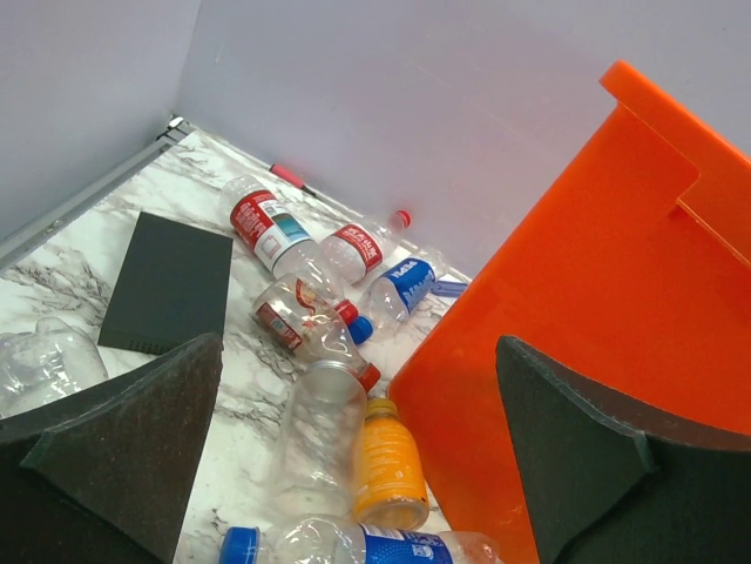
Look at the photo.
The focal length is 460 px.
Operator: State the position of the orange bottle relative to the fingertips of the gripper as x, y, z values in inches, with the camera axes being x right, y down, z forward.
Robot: (0.7, 5.8, 8.7)
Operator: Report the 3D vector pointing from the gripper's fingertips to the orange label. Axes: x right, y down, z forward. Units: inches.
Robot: (0.6, 5.3, 9.3)
